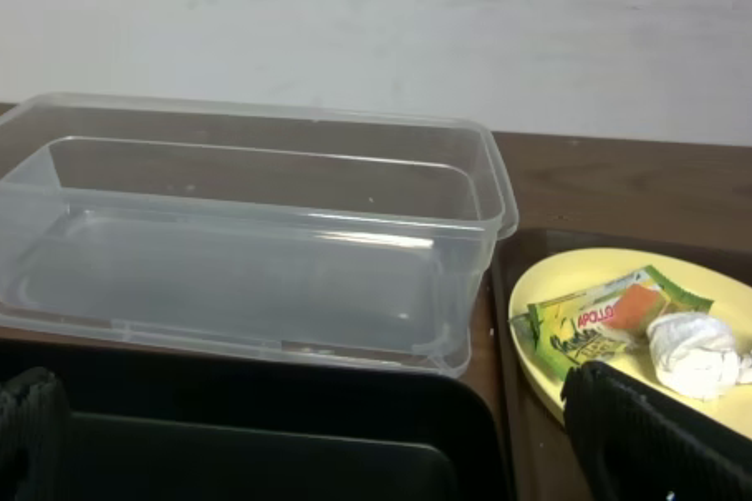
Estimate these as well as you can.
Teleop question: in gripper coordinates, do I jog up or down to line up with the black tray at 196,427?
down
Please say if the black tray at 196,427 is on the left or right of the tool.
left
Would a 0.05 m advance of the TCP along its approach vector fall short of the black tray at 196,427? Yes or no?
yes
